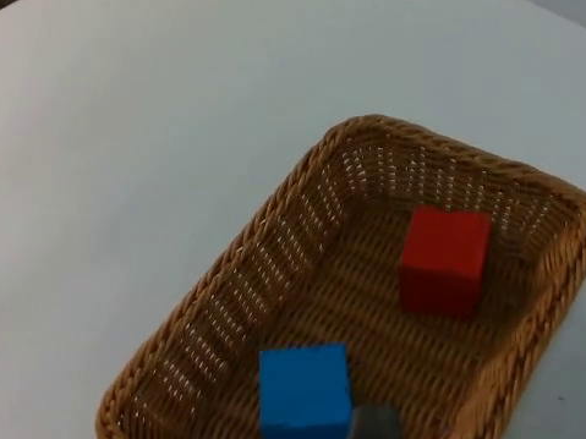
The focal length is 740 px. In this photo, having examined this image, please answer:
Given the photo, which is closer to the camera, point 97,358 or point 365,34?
point 97,358

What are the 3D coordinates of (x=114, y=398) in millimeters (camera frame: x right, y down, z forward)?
(-98, 98, 411)

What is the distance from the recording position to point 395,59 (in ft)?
2.21

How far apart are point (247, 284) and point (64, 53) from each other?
0.37 meters

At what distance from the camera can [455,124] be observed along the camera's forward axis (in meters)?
0.61

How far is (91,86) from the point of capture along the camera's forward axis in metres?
0.69

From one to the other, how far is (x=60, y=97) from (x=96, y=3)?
0.14 m

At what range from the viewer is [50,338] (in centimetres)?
51.9

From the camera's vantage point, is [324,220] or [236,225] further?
[236,225]

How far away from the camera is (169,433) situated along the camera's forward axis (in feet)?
1.44

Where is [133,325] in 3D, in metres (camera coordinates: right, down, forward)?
(-0.110, 0.074, 0.518)

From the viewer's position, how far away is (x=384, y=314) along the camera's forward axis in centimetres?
49.1

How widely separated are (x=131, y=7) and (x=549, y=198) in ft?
1.57

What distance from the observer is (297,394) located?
40.1 centimetres

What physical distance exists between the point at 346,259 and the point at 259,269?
0.07 meters

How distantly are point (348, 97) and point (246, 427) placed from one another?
31.5 centimetres

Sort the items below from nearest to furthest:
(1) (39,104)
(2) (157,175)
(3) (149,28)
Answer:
(2) (157,175) → (1) (39,104) → (3) (149,28)

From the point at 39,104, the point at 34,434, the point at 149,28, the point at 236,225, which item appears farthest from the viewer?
the point at 149,28

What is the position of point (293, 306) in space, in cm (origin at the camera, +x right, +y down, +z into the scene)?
(0.0, 5.9, 50.2)

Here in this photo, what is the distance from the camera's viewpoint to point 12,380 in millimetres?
501

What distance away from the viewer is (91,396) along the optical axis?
1.594ft

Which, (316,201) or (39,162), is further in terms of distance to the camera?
(39,162)

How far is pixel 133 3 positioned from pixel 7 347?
0.40 m
